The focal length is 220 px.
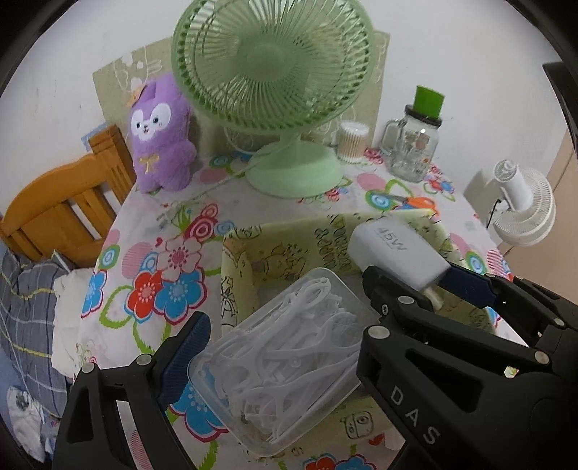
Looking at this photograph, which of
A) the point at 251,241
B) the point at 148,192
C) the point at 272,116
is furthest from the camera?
the point at 148,192

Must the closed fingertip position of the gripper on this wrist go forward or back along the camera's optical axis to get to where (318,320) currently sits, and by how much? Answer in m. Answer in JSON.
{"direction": "back", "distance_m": 0.028}

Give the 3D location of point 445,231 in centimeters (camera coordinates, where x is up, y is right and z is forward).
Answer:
(2.0, 14.2, 16.8)

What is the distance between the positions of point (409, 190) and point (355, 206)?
129 mm

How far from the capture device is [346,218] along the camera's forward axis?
0.573ft

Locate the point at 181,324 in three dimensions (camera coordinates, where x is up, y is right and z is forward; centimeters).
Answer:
(-8.0, -12.3, 21.6)

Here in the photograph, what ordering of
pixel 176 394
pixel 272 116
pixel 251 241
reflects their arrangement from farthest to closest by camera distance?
pixel 272 116 > pixel 251 241 > pixel 176 394

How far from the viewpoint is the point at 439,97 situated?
0.765 feet

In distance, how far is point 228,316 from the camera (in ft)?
0.414

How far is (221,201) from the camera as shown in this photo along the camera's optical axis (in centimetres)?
33.5

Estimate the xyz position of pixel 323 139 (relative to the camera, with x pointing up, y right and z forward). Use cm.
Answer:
(24.7, 7.0, 43.8)

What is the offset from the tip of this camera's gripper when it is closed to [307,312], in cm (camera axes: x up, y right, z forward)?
(0.6, 0.8, -2.7)

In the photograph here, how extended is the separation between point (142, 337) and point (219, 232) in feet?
0.567

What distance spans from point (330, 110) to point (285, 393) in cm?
26.4

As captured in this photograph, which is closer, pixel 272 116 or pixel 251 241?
pixel 251 241

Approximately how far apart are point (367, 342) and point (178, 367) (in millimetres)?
74

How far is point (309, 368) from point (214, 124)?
17.63 inches

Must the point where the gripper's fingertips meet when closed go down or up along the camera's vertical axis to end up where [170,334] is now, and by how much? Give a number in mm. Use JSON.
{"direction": "down", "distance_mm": 56}

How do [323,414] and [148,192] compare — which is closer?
[323,414]

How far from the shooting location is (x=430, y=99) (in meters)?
0.241

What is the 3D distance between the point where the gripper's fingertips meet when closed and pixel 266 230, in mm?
66

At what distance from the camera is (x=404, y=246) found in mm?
119

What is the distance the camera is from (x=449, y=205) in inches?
13.31

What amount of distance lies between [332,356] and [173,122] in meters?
0.389

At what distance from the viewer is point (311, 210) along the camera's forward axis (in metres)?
0.318

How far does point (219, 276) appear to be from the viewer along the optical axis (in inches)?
10.00

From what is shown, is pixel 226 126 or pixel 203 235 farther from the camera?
pixel 203 235
